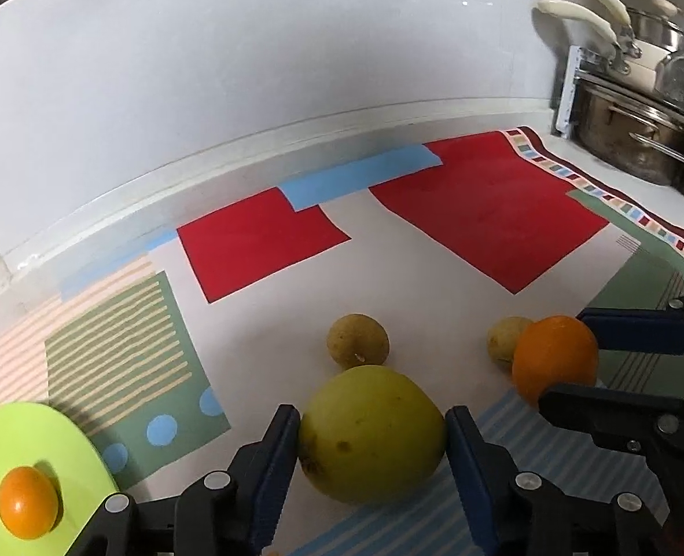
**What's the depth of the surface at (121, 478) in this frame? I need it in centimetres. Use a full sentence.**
The surface at (121, 478) has a depth from the camera of 12.2 centimetres.

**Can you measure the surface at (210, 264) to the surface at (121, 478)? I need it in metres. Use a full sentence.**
A string stretched from the surface at (210, 264) to the surface at (121, 478) would measure 0.146 metres.

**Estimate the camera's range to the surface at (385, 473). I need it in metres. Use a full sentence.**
The surface at (385, 473) is at a depth of 0.092 metres.

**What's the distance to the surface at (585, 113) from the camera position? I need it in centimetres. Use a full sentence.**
The range from the camera to the surface at (585, 113) is 42.2 centimetres.

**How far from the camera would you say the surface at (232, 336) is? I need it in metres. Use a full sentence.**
The camera is separated from the surface at (232, 336) by 0.186 metres.

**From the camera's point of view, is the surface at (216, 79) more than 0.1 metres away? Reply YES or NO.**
YES

